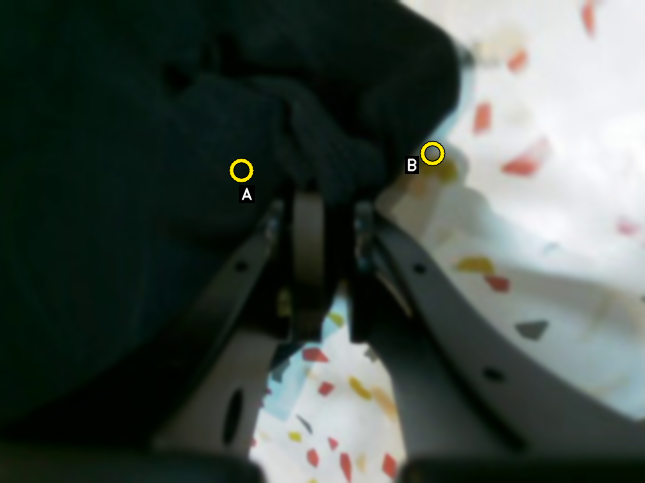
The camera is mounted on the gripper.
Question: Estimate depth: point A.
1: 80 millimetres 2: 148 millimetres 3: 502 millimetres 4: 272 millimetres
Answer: 2

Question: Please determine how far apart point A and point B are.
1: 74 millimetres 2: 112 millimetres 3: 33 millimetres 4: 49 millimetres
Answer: 1

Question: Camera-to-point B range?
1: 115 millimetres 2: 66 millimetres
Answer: 1

